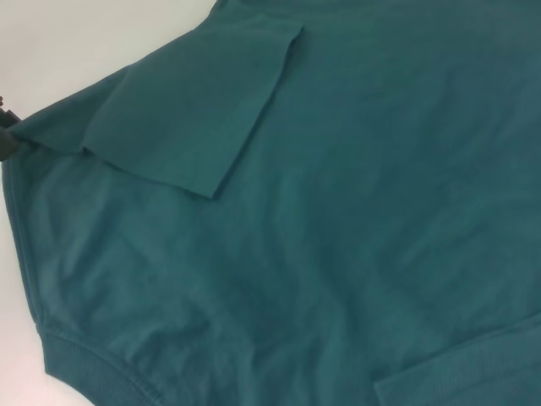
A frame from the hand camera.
<question>Which sits in front relative to the camera, point 396,164 or point 421,34?</question>
<answer>Point 396,164.</answer>
<question>what depth is point 309,256 at
Measure in centimeters.</question>
<answer>33.1 cm.</answer>
<question>Who's farther from the camera here, point 393,370 or point 79,235?</question>
<answer>Point 79,235.</answer>
<question>How far is point 8,104 from where the picture was taken in centimeters?</question>
<answer>46.2 cm.</answer>
<question>How far is point 396,164 away from point 8,104 in centimeters?</question>
<answer>34.5 cm.</answer>
